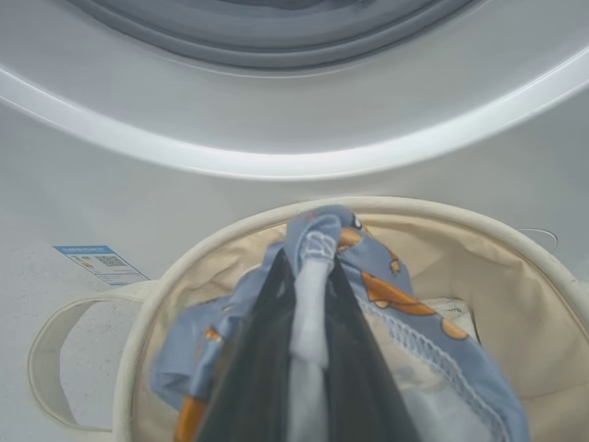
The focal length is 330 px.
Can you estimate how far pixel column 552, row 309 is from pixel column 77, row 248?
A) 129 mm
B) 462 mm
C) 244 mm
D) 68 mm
B
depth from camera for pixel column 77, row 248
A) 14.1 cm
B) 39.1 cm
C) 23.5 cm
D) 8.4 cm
B
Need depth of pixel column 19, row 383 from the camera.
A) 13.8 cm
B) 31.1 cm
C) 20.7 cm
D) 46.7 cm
D
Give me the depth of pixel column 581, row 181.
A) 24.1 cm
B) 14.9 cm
A
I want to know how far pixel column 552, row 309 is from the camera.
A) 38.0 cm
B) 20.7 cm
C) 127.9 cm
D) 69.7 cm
B
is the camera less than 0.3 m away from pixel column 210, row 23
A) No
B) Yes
B
